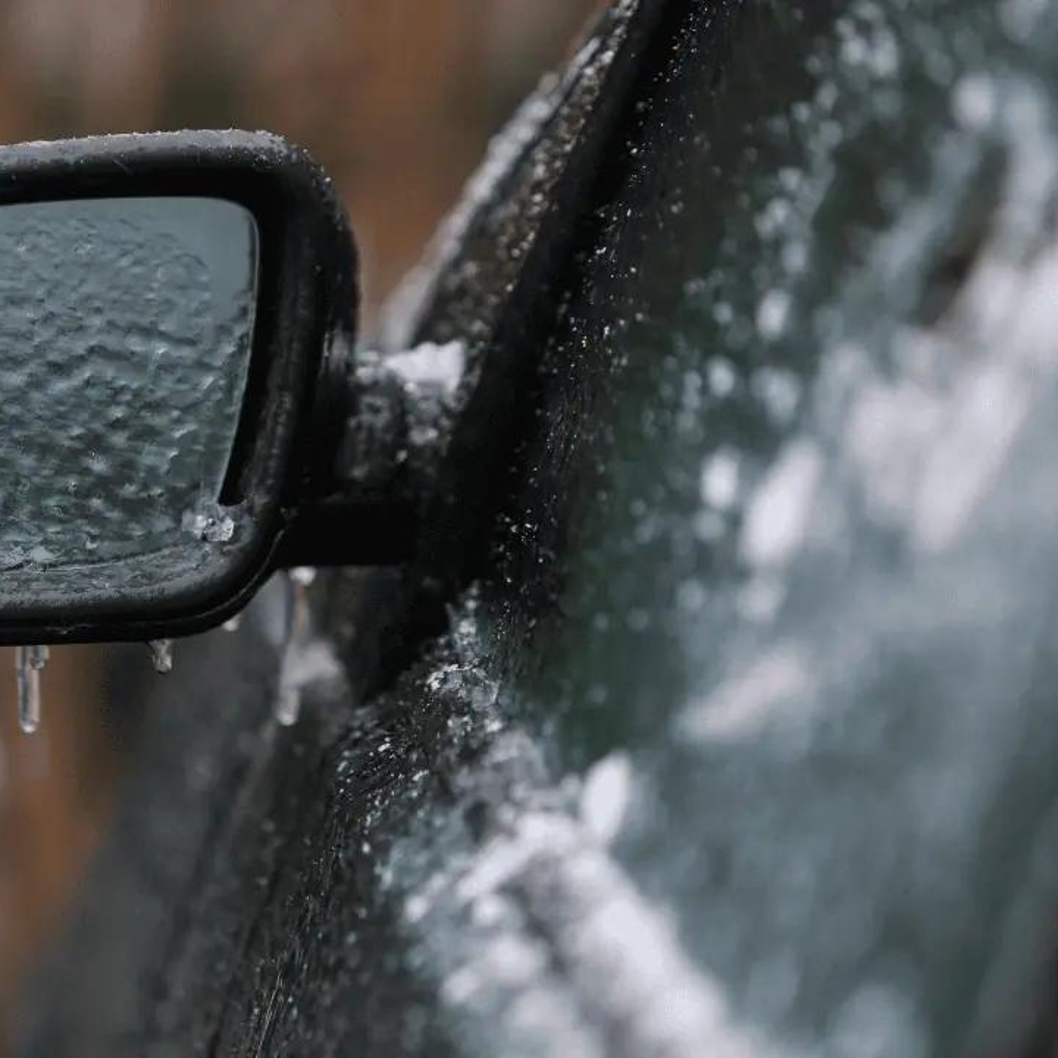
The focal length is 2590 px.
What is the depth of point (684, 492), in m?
0.569
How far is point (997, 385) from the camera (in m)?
0.511
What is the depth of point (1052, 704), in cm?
49.9
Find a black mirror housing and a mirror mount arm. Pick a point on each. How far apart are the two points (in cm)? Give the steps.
Black mirror housing: pixel (19, 595), depth ≈ 66.0 cm
Mirror mount arm: pixel (373, 469), depth ≈ 70.5 cm
Offset in the image plane ≈ 9.8 cm
Depth offset = 70.5 - 66.0 = 4.5 cm
Total distance = √(offset in the image plane² + depth offset²) = √(9.8² + 4.5²) = 10.8 cm
